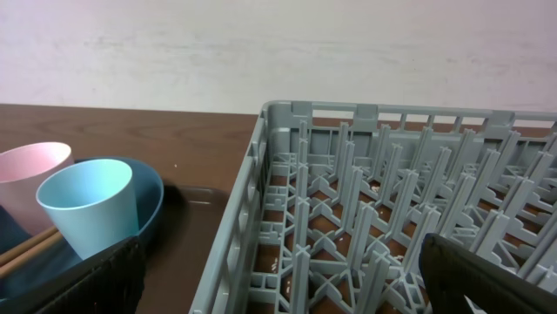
lateral delta fingertips to the brown tray near <194, 205>

Left by 4.2 inches

lateral delta fingertips to the light blue cup near <85, 197>

Left by 7.6 inches

How far in front of the tool tip does the brown tray near <194, 205> sit along the tool axis, ignoring sideways offset?

9.1 inches

With 3 inches more along my pointing direction, would I still be short of the light blue cup near <85, 197>?

Yes

